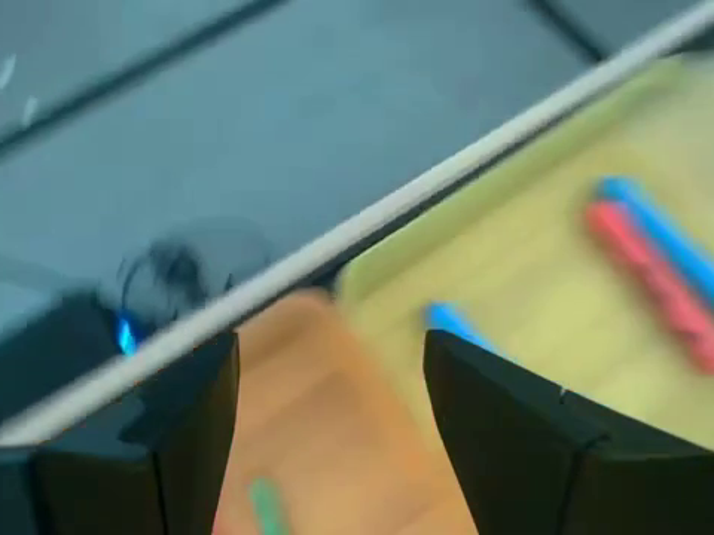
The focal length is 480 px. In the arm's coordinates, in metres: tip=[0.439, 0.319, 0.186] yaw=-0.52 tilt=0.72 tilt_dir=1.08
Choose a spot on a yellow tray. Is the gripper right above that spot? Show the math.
Yellow tray: pixel (557, 299)
Spot straight below the gripper: (322, 420)
Error right in the picture ≈ 0.144 m
Error up in the picture ≈ 0.067 m
Picture right, in the arm's axes = (cos(yaw), sin(yaw)) = (cos(-0.52), sin(-0.52)) = (0.868, -0.497)
Picture up, in the arm's axes = (-sin(yaw), cos(yaw)) = (0.497, 0.868)
Move = error right * picture right + error up * picture up = 0.144 * (0.868, -0.497) + 0.067 * (0.497, 0.868) = (0.158, -0.013) m
Goal = tip + move = (0.439, 0.319) + (0.158, -0.013) = (0.597, 0.306) m
Length of the move = sqrt(0.158^2 + (-0.013)^2) = 0.159 m
Lined up (within 0.02 m)? 0.159 >= 0.02, so no
